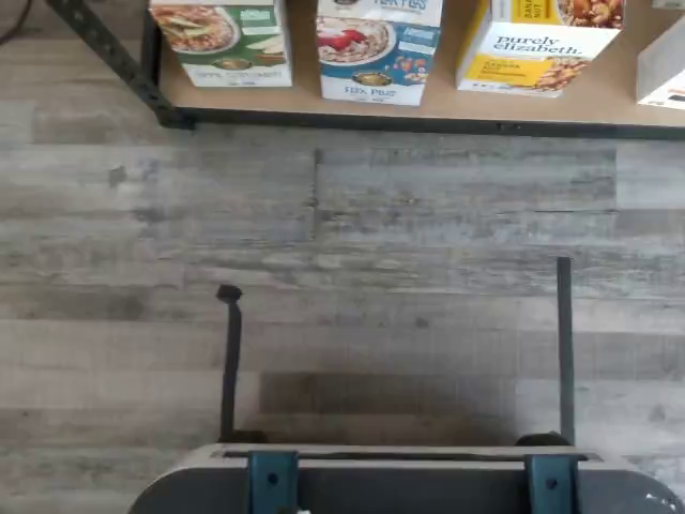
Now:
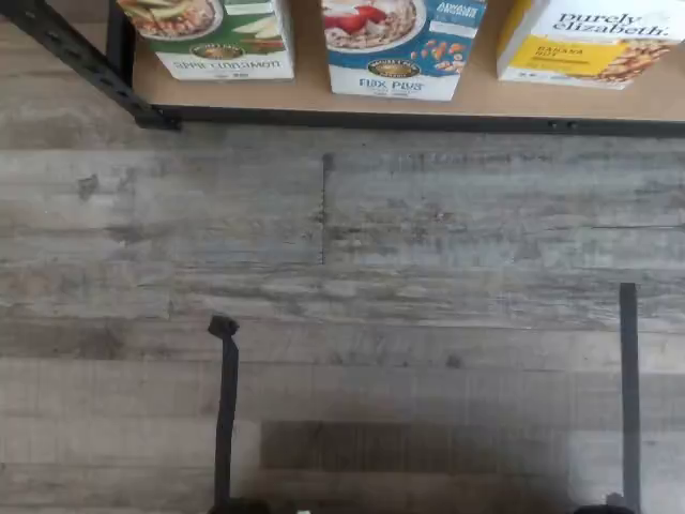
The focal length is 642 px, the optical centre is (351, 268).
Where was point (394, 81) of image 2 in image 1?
[373, 89]
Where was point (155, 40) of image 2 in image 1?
[183, 54]
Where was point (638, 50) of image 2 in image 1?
[561, 65]
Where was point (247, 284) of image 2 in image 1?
[250, 257]
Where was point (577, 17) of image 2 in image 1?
[511, 39]
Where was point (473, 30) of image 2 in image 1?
[432, 49]
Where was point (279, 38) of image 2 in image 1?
[282, 53]
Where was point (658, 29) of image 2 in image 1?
[573, 49]
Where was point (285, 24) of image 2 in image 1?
[286, 42]
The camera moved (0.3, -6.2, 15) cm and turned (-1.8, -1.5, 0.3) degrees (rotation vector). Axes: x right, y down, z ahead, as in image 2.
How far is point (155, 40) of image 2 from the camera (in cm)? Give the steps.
Same point in image 1: (183, 54)
Lens distortion: small
Corrected for the turn = (183, 54) rotated by (1.8, 1.5, -0.3) degrees = (198, 34)
Shift in x = 198 - 155 = 43 px
Pixels from centre = 198 - 351 = -153 px
Depth = (focal length * move right - pixels from centre * move ahead) / shift = (642 * 0.3 - (-153) * 15) / 43 = (192.6 - (-2295)) / 43 = 2487.6 / 43 = 57.9 cm
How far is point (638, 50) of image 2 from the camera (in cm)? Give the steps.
Same point in image 1: (561, 65)
Lens distortion: small
Corrected for the turn = (561, 65) rotated by (1.8, 1.5, -0.3) degrees = (581, 39)
Shift in x = 581 - 638 = -57 px
Pixels from centre = 581 - 351 = 230 px
Depth = (focal length * move right - pixels from centre * move ahead) / shift = (642 * 0.3 - 230 * 15) / (-57) = (192.6 - 3450) / (-57) = -3257.4 / (-57) = 57.1 cm
